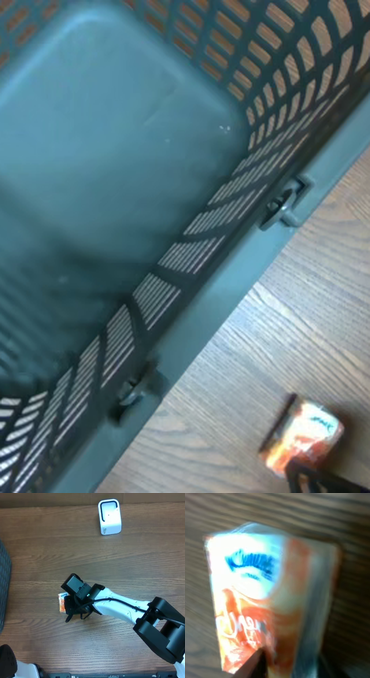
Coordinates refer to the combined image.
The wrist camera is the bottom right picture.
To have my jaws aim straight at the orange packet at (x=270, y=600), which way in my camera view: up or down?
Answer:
up
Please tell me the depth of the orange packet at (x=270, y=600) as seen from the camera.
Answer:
70 mm
